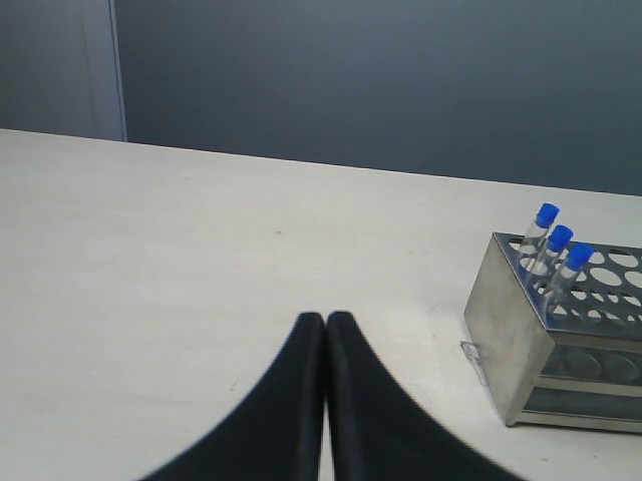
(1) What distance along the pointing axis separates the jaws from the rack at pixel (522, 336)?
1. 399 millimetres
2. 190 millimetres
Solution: 2.
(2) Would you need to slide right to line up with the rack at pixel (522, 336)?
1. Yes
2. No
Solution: 1.
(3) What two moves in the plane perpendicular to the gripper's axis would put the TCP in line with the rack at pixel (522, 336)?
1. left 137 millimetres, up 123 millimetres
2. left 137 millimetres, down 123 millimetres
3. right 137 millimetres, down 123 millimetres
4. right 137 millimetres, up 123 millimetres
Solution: 3.
